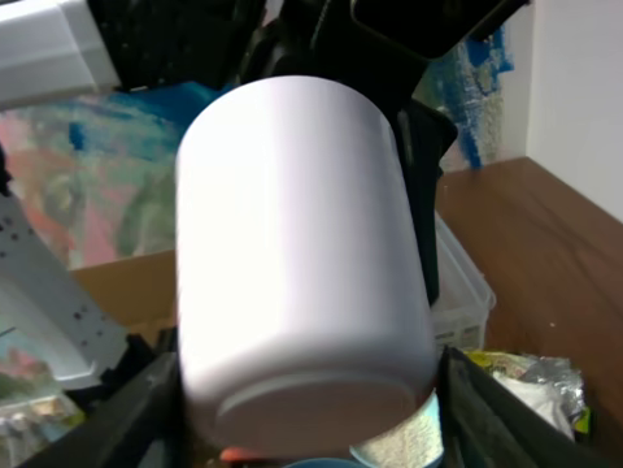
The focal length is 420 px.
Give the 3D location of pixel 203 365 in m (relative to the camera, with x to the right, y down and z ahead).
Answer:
(-0.020, 0.024, 0.076)

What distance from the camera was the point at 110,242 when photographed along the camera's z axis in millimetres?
1073

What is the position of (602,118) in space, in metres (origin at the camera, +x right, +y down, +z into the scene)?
(0.493, -0.194, 0.702)

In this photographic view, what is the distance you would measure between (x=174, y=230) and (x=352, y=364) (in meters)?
1.057

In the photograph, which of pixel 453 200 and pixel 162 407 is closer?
pixel 162 407

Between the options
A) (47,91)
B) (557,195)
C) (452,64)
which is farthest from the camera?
(452,64)

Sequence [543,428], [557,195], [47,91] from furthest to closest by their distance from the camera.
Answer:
[557,195] → [47,91] → [543,428]

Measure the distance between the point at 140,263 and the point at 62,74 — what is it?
79.8 cm

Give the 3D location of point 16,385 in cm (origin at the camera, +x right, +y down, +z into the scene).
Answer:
(-91.2, 46.7, 129.7)

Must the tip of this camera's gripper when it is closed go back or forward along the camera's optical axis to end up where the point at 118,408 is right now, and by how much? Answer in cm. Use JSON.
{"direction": "back", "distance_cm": 2.8}

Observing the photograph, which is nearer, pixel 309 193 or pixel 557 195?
pixel 309 193

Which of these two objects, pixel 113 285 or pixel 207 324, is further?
pixel 113 285

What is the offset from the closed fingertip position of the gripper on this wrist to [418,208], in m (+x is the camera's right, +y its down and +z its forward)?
(0.035, -0.043, 0.043)

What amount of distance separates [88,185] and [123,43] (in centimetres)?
90.4

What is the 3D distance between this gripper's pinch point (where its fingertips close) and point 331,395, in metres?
0.014

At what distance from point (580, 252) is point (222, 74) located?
662mm

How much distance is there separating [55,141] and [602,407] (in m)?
1.105

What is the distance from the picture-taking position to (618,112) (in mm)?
666

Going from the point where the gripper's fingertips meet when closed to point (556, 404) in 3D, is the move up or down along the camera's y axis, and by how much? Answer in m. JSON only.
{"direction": "down", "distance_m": 0.142}

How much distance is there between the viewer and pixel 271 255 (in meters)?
0.078

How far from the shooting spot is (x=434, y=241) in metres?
0.132

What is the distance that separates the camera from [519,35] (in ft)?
2.795

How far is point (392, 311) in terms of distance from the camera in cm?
7.8

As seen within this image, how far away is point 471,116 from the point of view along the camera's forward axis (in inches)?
36.74

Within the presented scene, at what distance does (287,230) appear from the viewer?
0.080 meters

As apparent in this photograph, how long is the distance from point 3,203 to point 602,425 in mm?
617

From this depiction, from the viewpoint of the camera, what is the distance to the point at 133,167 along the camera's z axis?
3.264 feet
